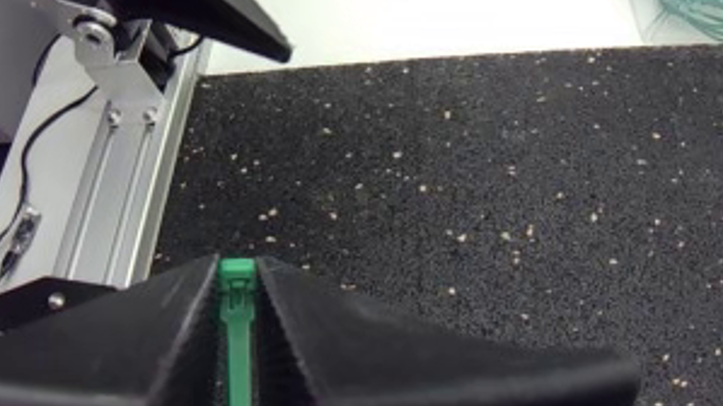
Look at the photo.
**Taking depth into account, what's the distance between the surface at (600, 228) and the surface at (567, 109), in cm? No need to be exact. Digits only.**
10

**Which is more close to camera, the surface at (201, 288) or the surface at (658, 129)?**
surface at (201, 288)

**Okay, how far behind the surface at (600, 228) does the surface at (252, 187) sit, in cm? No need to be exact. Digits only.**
6

